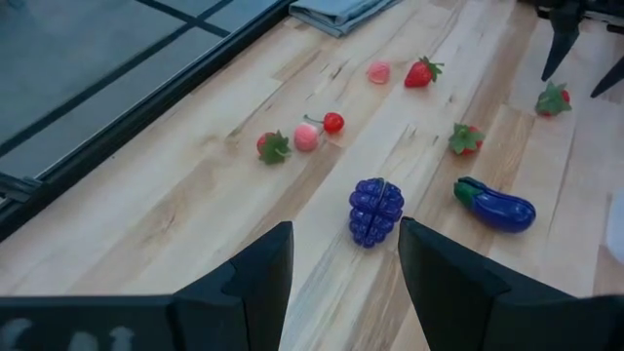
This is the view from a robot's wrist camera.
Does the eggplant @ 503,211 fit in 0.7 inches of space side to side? No
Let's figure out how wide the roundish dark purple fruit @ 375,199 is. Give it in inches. 1.8
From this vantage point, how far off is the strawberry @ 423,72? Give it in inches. 16.1
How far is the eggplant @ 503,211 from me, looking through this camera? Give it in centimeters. 29.1
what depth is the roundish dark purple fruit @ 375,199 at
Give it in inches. 11.0
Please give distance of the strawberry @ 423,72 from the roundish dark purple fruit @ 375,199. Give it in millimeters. 220
